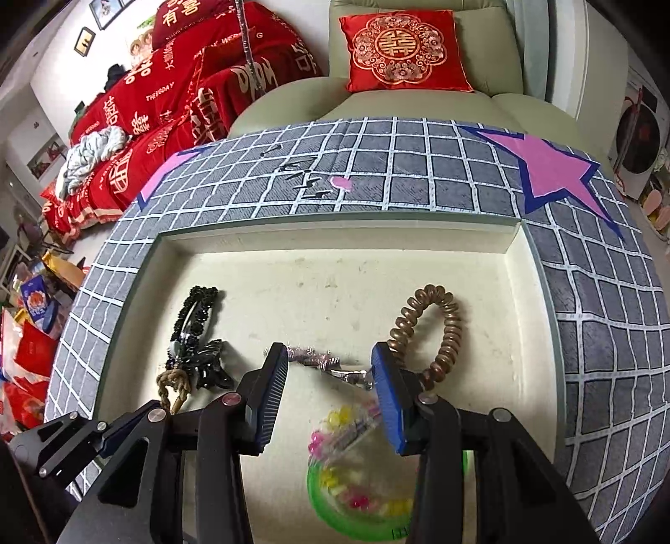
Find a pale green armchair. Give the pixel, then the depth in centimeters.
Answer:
(419,109), 48.8 centimeters

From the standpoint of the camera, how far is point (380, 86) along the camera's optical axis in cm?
60.7

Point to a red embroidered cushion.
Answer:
[402,50]

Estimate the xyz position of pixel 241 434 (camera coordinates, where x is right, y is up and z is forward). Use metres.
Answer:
(-0.026, -0.046, 0.066)

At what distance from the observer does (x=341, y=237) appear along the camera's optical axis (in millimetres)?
169

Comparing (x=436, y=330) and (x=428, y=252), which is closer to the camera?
(x=436, y=330)

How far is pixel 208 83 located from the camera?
0.552m

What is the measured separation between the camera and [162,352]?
0.166 metres

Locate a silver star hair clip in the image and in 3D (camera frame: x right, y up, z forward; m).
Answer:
(331, 366), at (0.002, -0.044, 0.135)

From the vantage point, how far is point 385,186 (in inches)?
8.18

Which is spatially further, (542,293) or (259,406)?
(542,293)

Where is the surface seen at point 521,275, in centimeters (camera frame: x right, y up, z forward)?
(12.0, 0.6, 12.7)

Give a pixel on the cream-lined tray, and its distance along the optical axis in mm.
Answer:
(528,318), 116 mm

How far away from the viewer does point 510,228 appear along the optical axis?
0.423 ft

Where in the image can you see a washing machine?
(637, 142)

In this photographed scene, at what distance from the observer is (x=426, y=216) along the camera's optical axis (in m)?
0.145

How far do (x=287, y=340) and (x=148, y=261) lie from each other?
14.5 cm

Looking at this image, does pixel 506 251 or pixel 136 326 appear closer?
pixel 506 251

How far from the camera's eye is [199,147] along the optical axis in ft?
1.211

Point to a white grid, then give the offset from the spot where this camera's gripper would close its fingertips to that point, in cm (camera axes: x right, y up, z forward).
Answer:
(377, 184), offset (4.2, 12.5, 8.2)

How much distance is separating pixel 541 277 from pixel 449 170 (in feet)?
0.471

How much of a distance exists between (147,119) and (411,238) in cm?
190.0

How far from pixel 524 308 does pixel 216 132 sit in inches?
36.24
